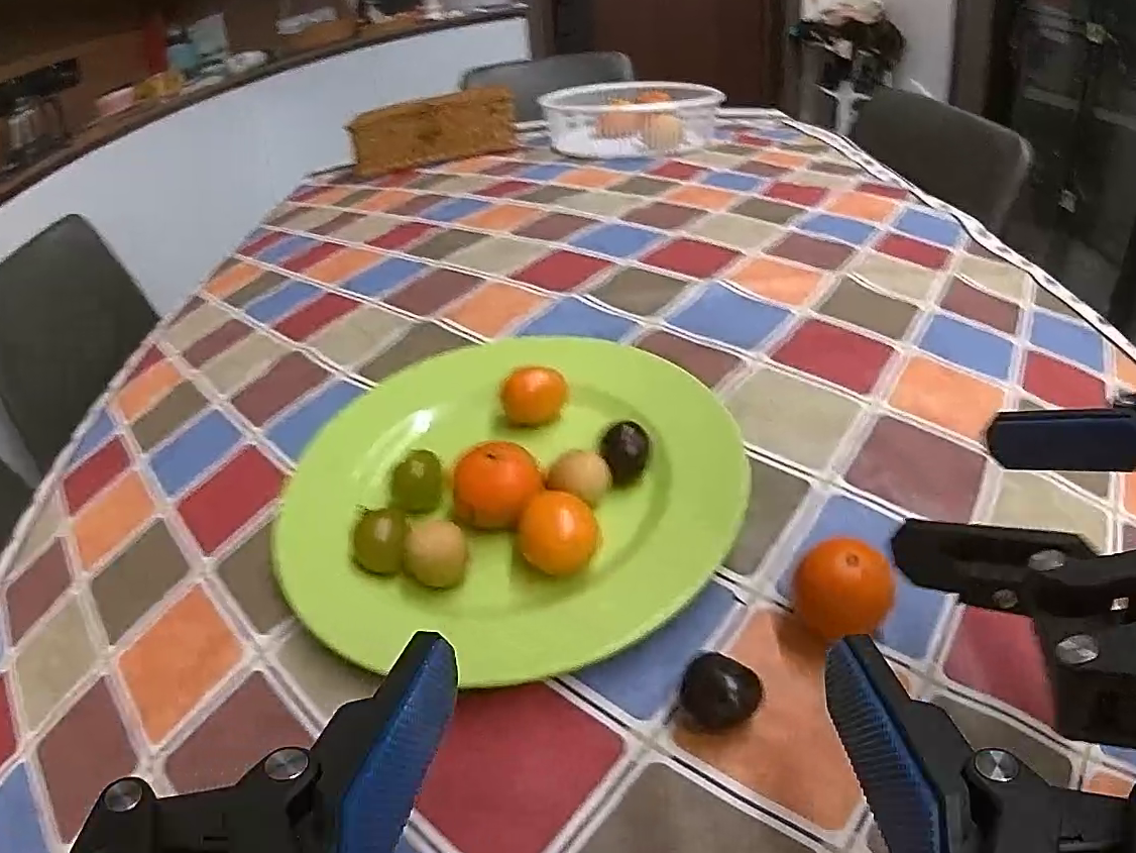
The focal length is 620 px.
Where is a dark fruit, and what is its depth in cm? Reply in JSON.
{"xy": [721, 690], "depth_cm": 19.3}
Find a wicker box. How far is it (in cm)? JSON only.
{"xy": [434, 128], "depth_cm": 77.3}
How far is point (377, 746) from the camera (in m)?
0.081
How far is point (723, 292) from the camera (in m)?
0.435
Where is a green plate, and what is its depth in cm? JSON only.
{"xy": [649, 593], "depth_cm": 22.7}
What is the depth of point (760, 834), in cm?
17.4
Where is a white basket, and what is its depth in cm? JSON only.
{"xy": [634, 120], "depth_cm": 72.7}
